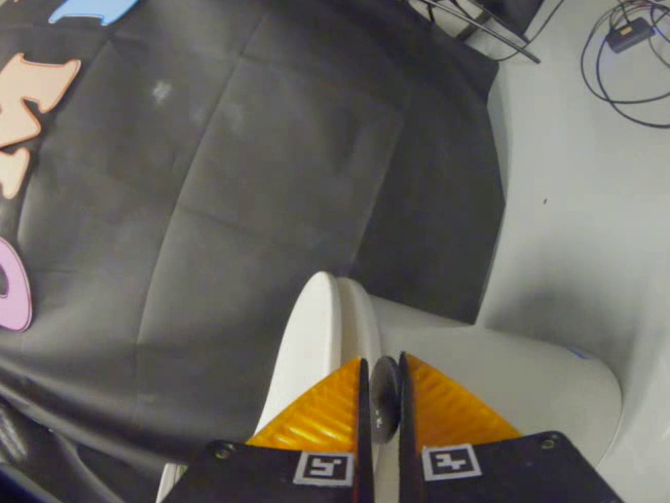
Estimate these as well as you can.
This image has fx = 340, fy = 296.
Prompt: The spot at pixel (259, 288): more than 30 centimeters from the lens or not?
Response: yes

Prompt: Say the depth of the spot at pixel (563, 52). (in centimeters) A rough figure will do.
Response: 48 centimeters

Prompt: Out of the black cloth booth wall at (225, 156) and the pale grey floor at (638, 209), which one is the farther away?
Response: the black cloth booth wall

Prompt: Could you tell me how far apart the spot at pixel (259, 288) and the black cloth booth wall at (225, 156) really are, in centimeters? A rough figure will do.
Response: 29 centimeters

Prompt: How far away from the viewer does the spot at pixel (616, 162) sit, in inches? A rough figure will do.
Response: 14 inches

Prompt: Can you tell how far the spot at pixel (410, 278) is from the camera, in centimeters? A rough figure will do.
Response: 65 centimeters

